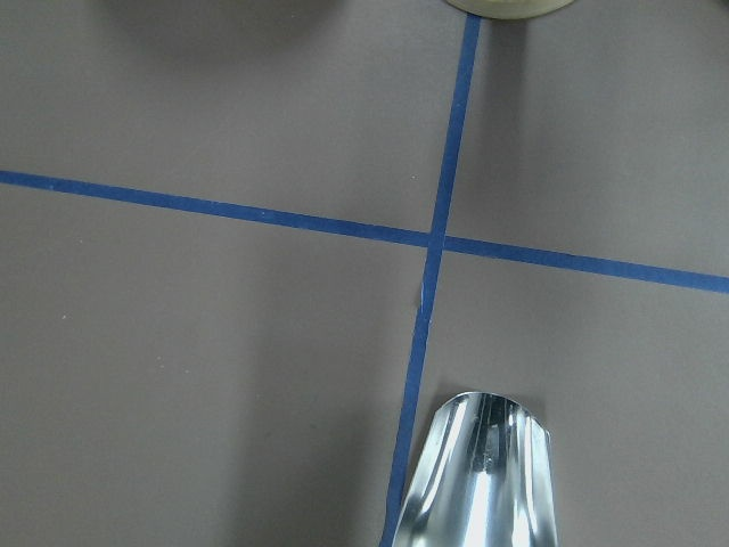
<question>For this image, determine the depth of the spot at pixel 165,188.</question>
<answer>I'd estimate 38.2 centimeters.</answer>
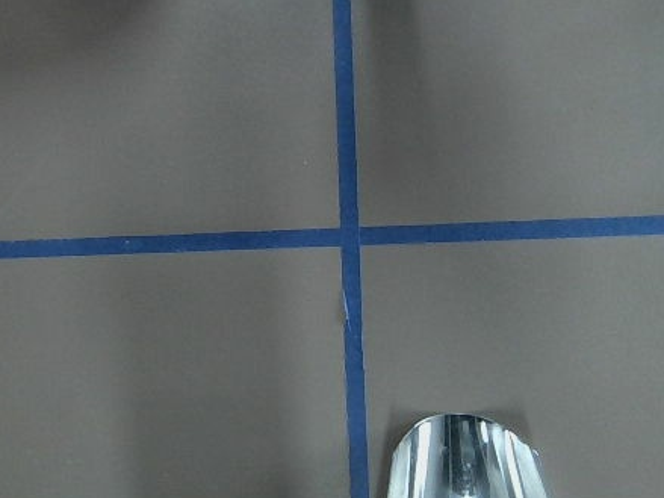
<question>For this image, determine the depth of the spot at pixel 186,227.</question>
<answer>I'd estimate 38.2 centimeters.</answer>
